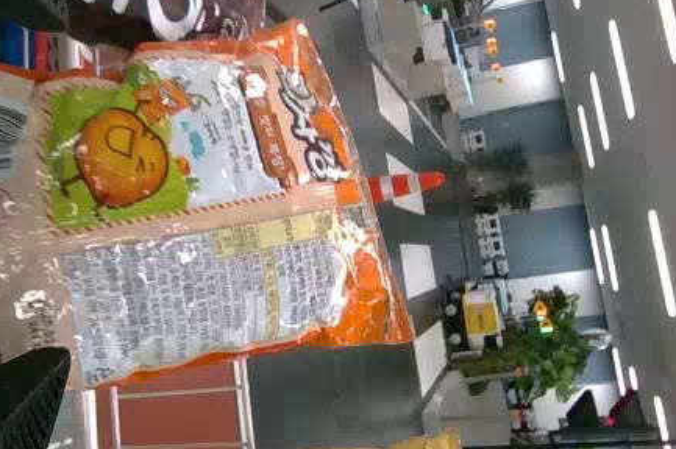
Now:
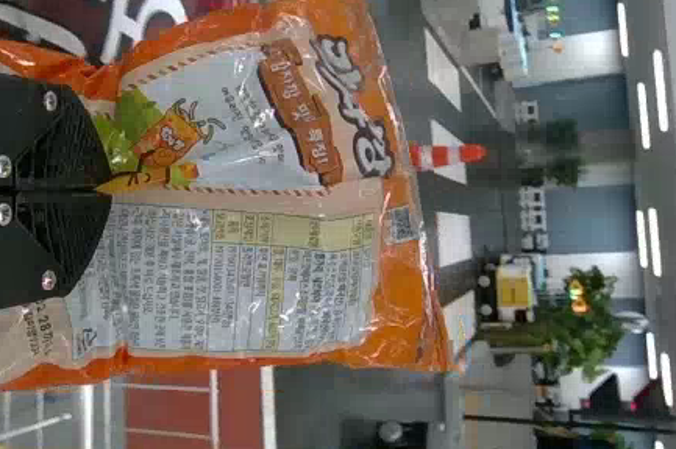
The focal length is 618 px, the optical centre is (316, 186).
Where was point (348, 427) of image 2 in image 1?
out of view
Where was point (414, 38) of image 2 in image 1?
[362, 74]
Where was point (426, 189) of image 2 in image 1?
[386, 217]
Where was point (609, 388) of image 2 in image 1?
[585, 405]
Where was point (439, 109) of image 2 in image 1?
[392, 143]
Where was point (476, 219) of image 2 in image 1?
[437, 248]
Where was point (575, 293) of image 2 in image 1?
[540, 314]
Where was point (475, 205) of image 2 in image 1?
[434, 234]
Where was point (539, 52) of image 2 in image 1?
[482, 83]
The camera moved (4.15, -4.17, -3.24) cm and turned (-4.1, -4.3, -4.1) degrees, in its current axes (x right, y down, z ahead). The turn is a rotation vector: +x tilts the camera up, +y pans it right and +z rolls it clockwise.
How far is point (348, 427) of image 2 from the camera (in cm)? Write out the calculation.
In image 1: out of view, so can't triangulate
Depth ≈ 331.2 cm
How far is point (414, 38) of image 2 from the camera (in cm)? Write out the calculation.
In image 1: (362, 74)
Lens distortion: small
Corrected for the turn = (362, 74) rotated by (4.1, 4.3, 4.1) degrees = (420, 32)
Disparity in x = 420 - 414 = 6 px, too small to triangulate
Depth ≈ 495.8 cm
